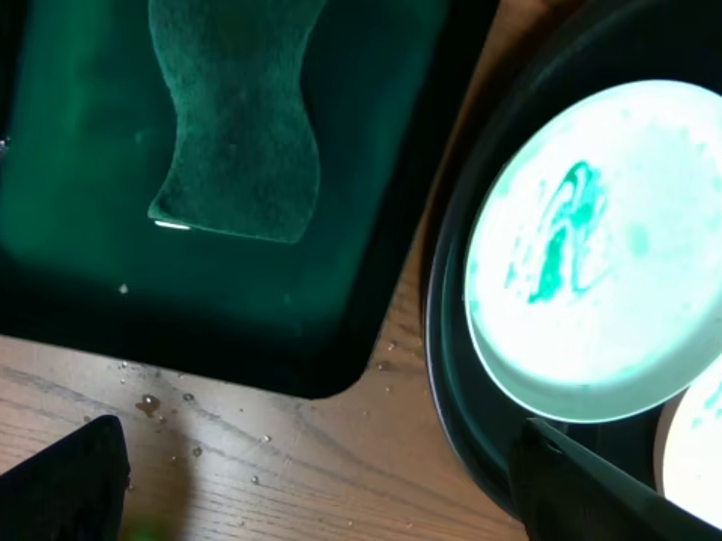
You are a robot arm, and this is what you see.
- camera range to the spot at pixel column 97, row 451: 0.082 meters
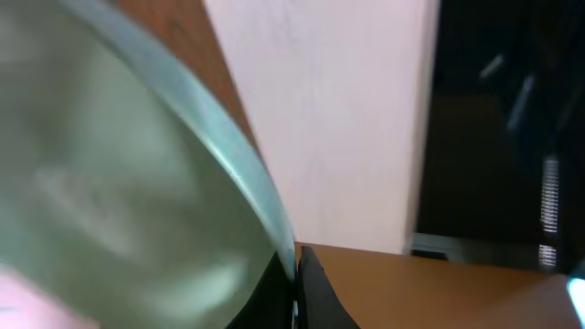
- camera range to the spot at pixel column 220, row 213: 0.109 meters
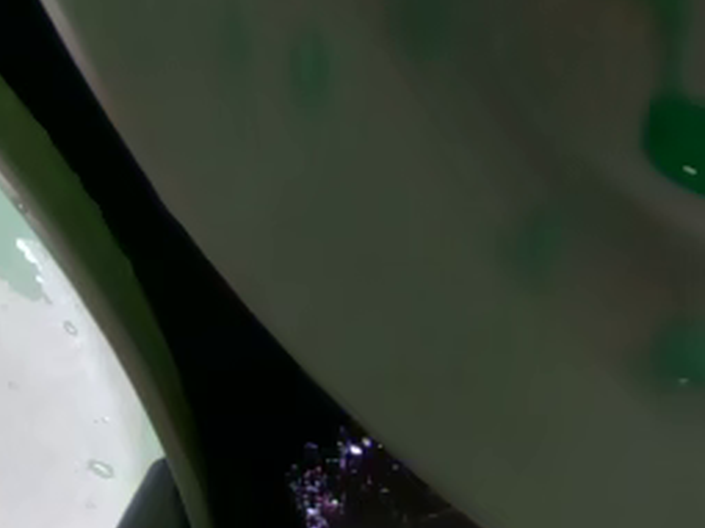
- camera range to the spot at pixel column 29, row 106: 0.086 meters
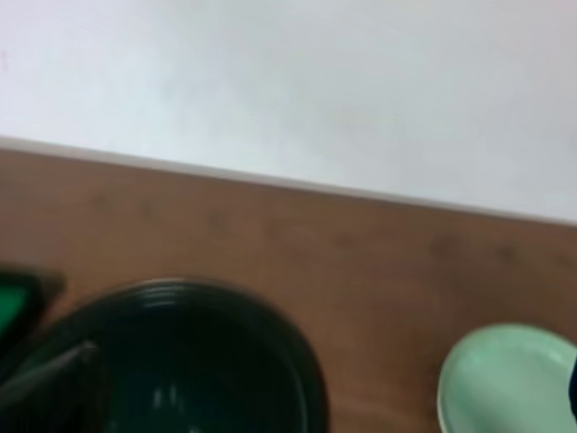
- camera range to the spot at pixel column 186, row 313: 0.575 meters
